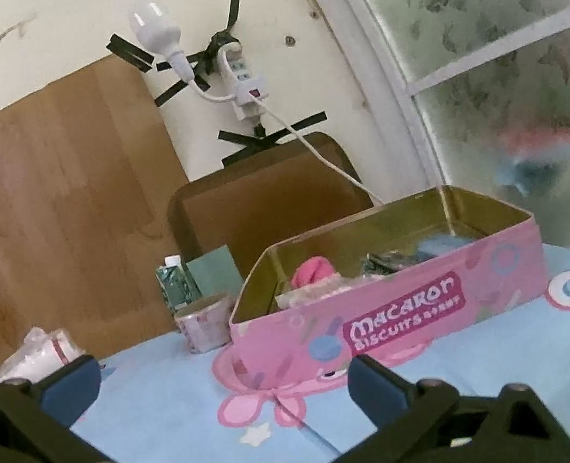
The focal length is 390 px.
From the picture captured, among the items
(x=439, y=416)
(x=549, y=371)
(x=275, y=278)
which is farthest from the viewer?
(x=275, y=278)

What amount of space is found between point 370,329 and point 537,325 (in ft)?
0.47

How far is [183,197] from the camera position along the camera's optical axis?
698 millimetres

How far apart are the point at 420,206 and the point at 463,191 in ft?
0.33

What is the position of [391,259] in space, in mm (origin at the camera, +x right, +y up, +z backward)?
(119, -30, -432)

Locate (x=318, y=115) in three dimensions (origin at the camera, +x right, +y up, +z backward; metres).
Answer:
(0.071, 0.229, -0.764)

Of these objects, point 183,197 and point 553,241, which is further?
point 183,197

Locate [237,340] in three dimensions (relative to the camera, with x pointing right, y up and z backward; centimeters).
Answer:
(-3.9, -9.4, -33.2)

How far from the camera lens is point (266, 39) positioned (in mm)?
740

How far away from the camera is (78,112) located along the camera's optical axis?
64.6cm

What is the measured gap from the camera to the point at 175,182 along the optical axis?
0.70 metres

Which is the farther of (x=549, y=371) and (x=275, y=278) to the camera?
(x=275, y=278)

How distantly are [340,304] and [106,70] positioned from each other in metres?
0.63

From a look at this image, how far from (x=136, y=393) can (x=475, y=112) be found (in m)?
0.64

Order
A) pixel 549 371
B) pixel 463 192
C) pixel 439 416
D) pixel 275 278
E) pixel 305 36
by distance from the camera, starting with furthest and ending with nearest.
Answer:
pixel 305 36 → pixel 275 278 → pixel 463 192 → pixel 549 371 → pixel 439 416

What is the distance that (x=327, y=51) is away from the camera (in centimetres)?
77.0

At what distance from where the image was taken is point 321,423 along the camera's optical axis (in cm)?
26.1

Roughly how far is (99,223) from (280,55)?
1.579 ft

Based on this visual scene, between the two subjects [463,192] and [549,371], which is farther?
[463,192]

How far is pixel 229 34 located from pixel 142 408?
662 millimetres

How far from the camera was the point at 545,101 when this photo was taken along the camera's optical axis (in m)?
0.43

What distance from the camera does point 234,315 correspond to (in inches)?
14.20

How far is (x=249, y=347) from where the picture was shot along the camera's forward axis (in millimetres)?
331
